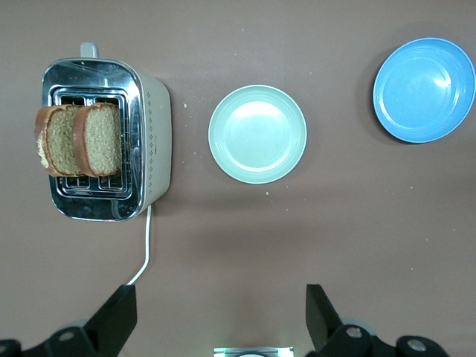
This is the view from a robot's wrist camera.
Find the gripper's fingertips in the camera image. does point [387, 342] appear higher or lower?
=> Point [387, 342] is lower in the camera image.
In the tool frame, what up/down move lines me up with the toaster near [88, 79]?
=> Go 18.8cm up.
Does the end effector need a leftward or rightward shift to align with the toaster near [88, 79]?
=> Should be left.
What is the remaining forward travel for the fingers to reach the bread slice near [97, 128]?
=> About 25.3cm along the axis.
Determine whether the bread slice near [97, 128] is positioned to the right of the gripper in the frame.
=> No
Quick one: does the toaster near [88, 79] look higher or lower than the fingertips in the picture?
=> The toaster near [88, 79] is higher in the picture.
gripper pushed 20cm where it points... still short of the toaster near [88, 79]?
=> Yes
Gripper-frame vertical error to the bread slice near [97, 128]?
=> It's 11.6cm up.
